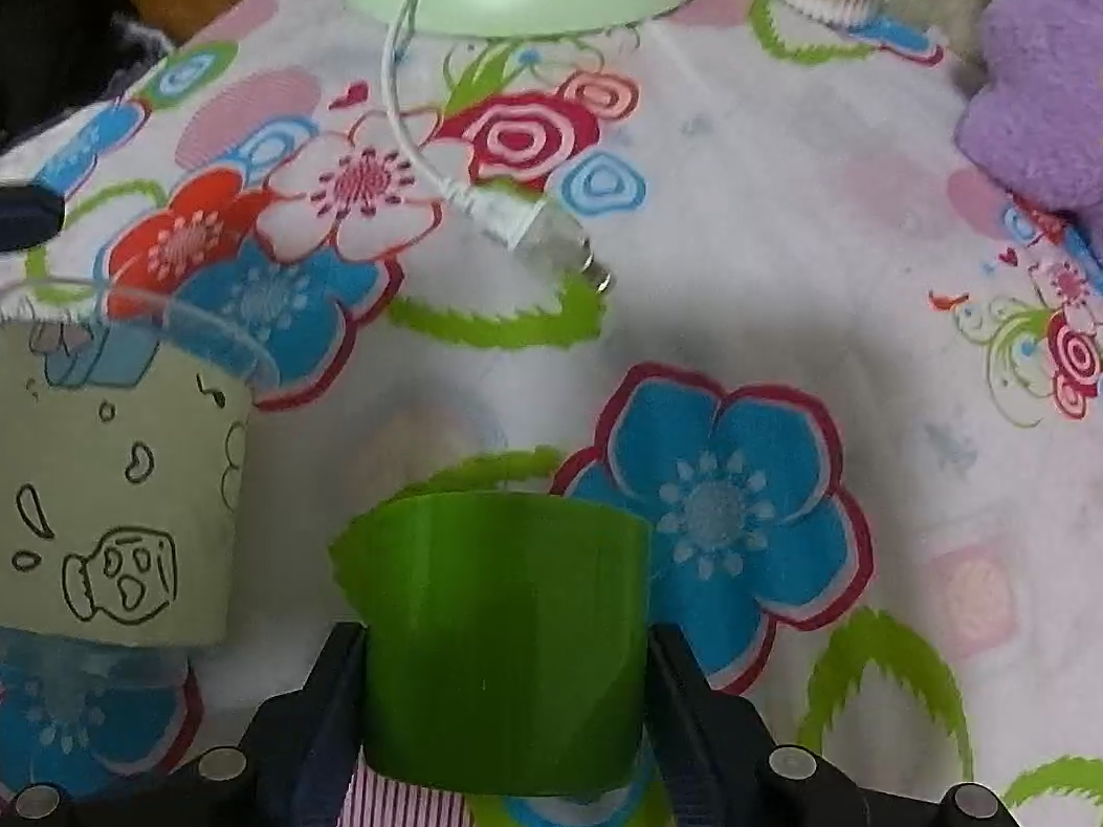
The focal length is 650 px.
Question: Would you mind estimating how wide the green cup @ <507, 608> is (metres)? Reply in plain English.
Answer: The span of the green cup @ <507, 608> from edge to edge is 0.046 metres.

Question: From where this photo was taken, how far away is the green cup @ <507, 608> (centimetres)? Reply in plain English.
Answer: From where the picture was taken, the green cup @ <507, 608> is about 9.6 centimetres away.

